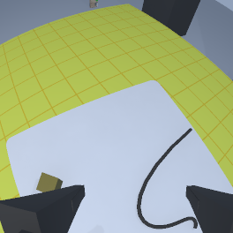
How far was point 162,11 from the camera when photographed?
1324mm

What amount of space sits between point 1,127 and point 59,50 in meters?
0.227

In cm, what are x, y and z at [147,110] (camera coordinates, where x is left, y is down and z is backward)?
(-5.7, -1.1, -30.5)

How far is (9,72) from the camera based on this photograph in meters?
0.343

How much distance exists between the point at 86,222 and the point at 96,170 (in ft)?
0.261

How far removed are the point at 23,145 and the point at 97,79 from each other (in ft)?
0.619

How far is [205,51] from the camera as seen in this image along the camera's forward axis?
5.150ft

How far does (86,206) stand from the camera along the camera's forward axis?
0.214 m

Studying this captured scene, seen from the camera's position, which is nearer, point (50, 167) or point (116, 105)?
point (50, 167)

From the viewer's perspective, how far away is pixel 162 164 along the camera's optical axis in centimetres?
25.2

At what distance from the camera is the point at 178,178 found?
0.241m

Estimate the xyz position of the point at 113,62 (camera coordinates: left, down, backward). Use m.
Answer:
(0.009, -0.120, -0.369)

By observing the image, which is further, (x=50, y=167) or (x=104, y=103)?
(x=104, y=103)

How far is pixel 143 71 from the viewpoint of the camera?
362 millimetres

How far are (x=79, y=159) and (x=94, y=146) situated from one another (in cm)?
3.0

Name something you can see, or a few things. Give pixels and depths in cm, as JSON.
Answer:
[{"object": "block", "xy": [48, 183], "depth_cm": 20.3}]

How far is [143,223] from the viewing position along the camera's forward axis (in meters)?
0.203
